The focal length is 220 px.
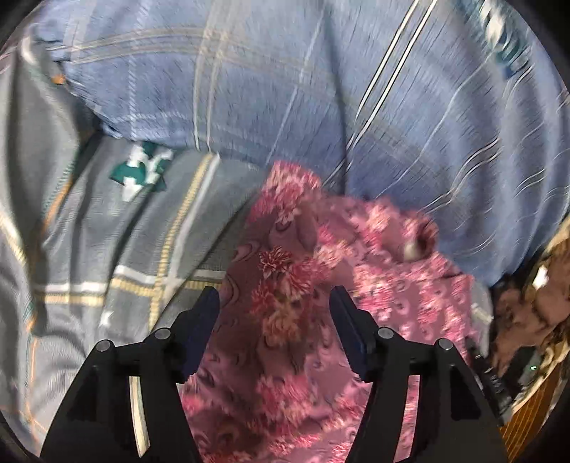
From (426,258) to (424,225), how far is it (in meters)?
0.051

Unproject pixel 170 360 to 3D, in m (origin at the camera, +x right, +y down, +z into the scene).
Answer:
(-0.039, 0.045, 0.063)

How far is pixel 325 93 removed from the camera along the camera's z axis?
0.458 ft

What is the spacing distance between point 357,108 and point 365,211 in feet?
0.373

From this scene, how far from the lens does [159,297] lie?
5.78 inches

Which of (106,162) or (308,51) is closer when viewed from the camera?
(308,51)

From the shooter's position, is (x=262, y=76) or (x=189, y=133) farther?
(x=189, y=133)

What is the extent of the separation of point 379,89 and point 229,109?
4.90 inches

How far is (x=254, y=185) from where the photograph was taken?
0.204 metres

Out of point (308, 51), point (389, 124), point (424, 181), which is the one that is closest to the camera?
point (308, 51)

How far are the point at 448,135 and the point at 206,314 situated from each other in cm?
24.2

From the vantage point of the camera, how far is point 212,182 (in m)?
0.194

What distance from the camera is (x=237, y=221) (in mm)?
191

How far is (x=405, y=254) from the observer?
23.8 centimetres

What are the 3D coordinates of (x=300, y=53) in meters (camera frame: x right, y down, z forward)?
(0.016, -0.133, 0.118)

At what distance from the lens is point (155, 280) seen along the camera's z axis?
0.149 metres

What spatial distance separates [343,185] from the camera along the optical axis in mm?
215

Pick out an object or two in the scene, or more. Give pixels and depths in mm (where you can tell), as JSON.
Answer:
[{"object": "grey sheet", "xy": [107, 249], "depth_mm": 139}, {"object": "blue pillow", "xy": [321, 89], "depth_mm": 137}, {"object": "garment", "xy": [303, 321]}]
